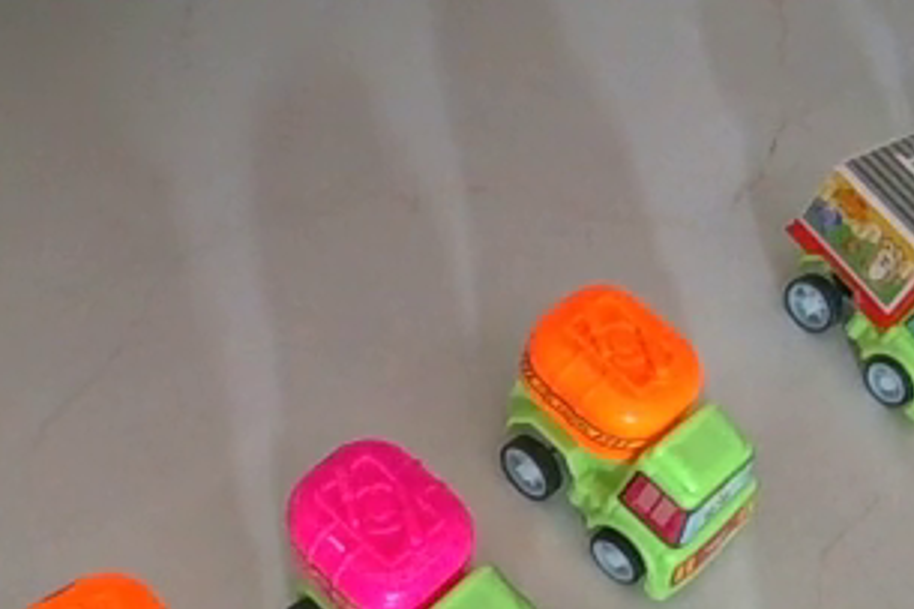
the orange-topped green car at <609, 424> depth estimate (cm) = 20
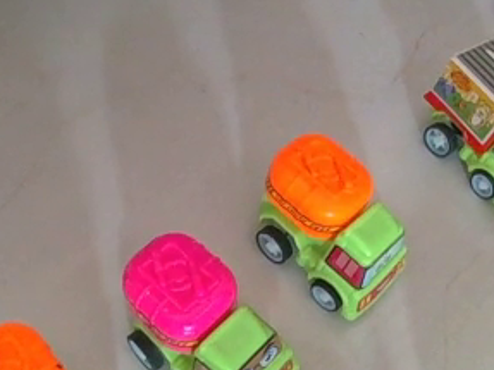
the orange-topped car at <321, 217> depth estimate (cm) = 19
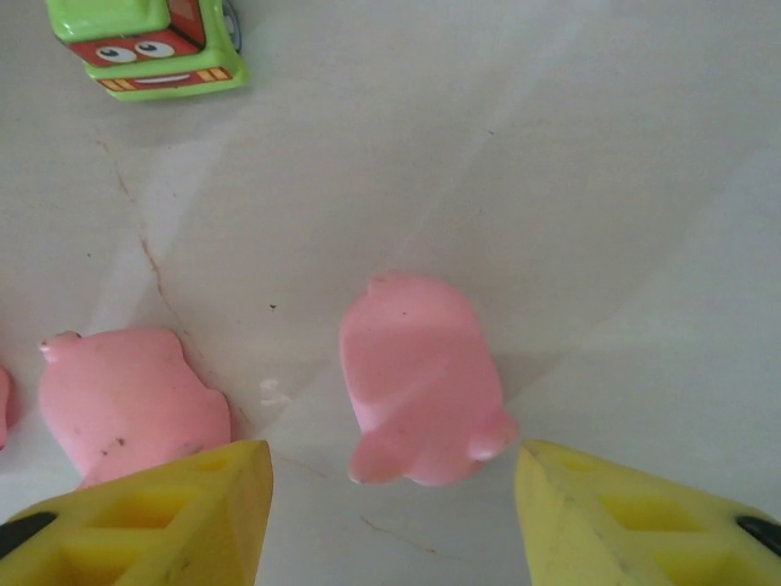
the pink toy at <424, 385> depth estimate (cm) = 9
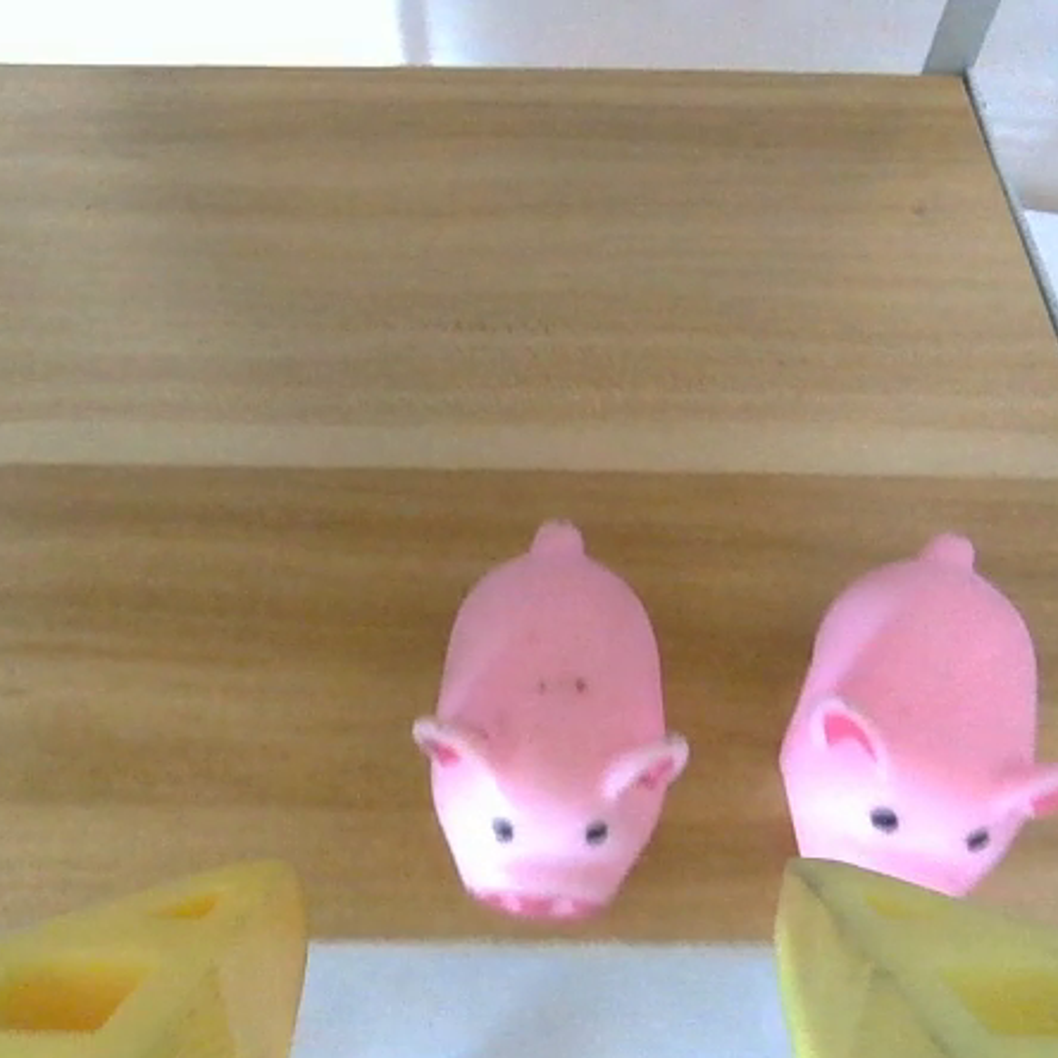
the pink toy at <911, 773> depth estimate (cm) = 11
